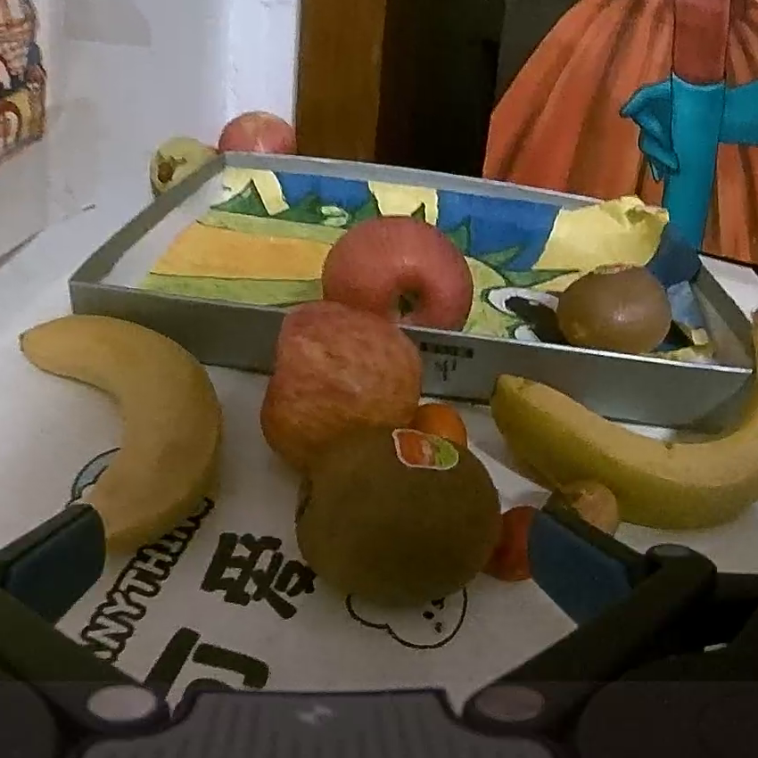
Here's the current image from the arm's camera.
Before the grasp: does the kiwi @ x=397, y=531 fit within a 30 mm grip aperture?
no
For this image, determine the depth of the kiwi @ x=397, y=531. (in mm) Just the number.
185
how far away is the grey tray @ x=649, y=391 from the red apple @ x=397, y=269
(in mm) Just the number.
129
